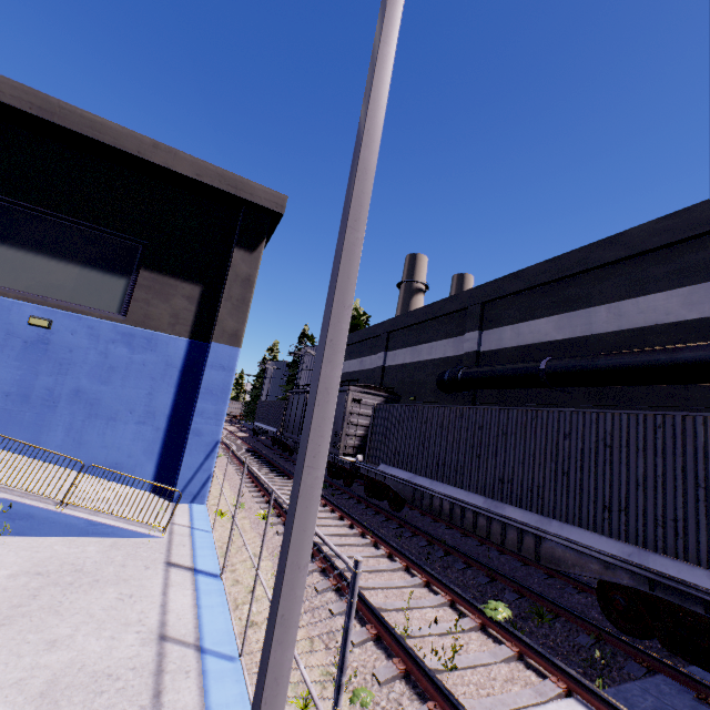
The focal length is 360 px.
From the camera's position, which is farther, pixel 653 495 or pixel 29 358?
pixel 29 358

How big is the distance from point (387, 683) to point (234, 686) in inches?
73.3

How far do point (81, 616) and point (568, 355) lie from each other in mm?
14822

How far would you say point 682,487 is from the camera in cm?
588

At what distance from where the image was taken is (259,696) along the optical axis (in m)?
2.37

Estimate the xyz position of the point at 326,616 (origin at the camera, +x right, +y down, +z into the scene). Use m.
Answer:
(-0.46, 4.28, 5.82)

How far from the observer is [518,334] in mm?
15500

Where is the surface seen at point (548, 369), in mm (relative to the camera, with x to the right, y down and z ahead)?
(6616, 512, 12133)

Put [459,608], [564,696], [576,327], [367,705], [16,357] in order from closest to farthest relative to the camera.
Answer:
1. [367,705]
2. [564,696]
3. [459,608]
4. [16,357]
5. [576,327]

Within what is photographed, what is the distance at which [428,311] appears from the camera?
2159 cm

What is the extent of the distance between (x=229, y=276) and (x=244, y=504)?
768 cm

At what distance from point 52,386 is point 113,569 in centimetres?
651

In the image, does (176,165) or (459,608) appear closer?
(459,608)

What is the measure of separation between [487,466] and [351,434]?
8.68m

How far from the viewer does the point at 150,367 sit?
36.8 ft

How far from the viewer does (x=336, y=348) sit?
282 centimetres

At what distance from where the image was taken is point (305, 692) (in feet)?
13.8

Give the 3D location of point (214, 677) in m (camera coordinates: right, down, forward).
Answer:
(-1.64, 3.77, 4.15)

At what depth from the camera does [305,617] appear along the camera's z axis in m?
5.76

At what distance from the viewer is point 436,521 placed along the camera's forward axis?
523 inches

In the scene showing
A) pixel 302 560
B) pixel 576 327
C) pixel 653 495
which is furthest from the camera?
pixel 576 327

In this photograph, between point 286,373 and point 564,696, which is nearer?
point 564,696

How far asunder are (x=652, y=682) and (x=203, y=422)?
11342 millimetres
